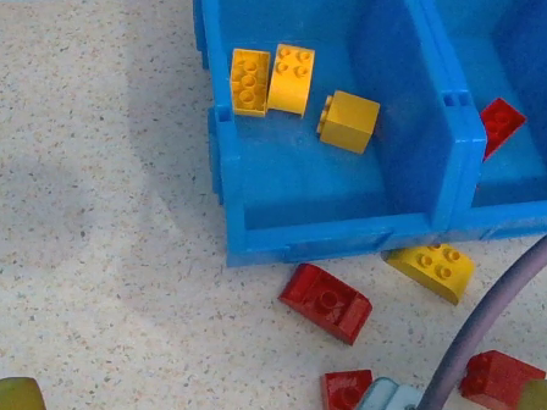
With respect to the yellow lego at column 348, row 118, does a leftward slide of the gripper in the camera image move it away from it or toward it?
away from it
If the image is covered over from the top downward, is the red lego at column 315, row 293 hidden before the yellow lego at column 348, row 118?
no
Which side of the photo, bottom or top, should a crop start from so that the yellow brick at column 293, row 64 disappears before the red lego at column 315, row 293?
top
